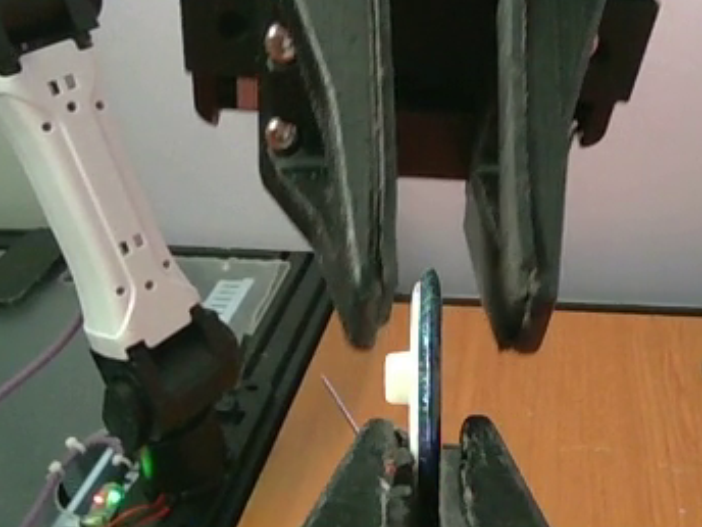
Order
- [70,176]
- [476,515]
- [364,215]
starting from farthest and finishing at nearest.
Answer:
[70,176], [364,215], [476,515]

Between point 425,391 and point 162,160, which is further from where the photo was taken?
point 162,160

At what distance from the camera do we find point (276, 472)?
0.63 metres

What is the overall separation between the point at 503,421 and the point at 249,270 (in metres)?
0.34

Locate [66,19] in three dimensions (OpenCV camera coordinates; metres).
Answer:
(-0.155, -0.134, 0.437)

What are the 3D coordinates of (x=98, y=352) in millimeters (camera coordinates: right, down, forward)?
(-159, 55, 532)

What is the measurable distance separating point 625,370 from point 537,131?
0.59 metres

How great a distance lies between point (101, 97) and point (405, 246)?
425 mm

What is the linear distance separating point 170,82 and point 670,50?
0.49m

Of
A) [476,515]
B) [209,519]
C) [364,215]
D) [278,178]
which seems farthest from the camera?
[209,519]

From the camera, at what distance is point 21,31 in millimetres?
426

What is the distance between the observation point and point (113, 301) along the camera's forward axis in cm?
50.7

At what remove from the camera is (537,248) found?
4.60 inches

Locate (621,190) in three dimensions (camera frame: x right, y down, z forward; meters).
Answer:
(0.259, -0.069, 0.744)

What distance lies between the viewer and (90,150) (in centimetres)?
47.6

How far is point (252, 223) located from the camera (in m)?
0.89

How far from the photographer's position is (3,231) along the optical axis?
1.00 metres

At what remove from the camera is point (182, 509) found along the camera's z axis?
1.966 ft

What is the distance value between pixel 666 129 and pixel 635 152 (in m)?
0.04

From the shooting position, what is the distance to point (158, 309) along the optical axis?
1.722 ft

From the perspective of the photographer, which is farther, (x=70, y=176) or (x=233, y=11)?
(x=70, y=176)

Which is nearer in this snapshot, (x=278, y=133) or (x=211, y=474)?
(x=278, y=133)

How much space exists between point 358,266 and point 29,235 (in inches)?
37.19
